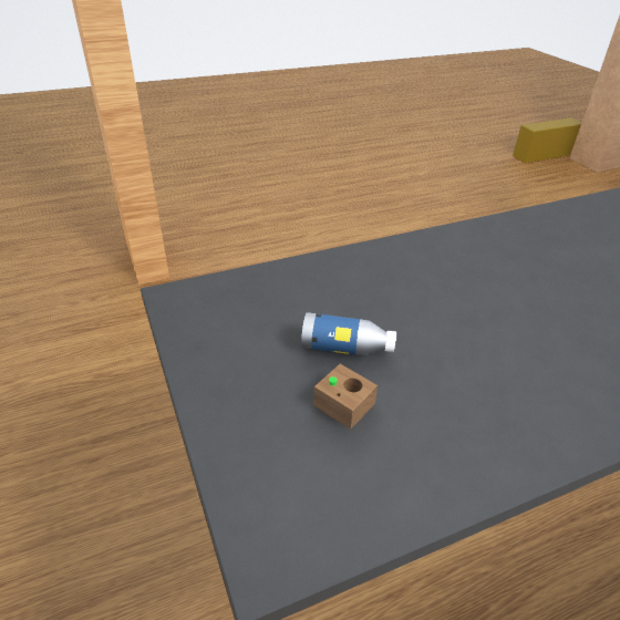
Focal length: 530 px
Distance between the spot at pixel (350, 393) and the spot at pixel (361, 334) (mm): 106 millimetres
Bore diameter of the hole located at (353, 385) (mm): 25 millimetres
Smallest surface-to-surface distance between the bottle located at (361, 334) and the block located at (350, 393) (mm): 44 millimetres
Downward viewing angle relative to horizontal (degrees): 39°
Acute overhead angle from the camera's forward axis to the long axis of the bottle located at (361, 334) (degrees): 81°
